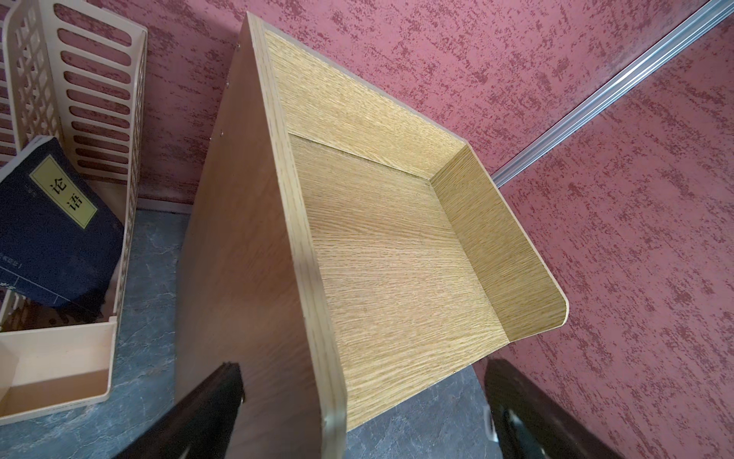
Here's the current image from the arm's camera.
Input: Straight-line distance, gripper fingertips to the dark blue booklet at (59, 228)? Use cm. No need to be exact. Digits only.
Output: 40
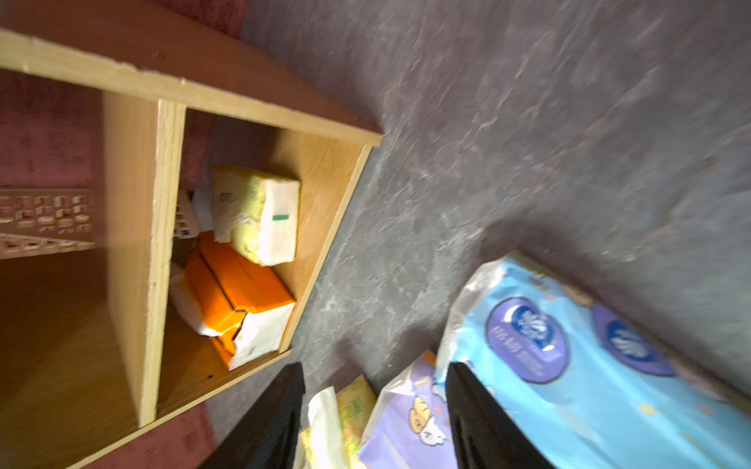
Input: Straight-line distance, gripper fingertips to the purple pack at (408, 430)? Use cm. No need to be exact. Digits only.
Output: 15
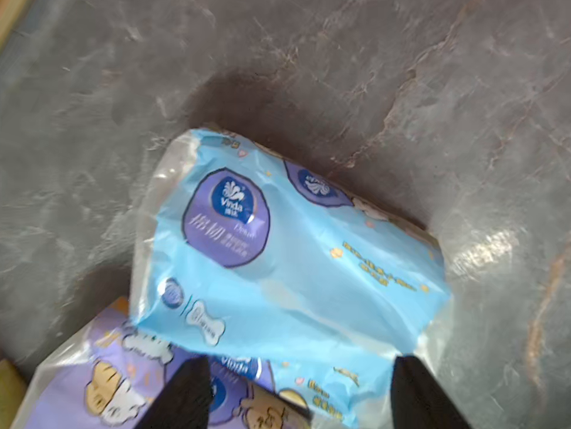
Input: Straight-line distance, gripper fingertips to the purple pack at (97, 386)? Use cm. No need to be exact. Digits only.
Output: 16
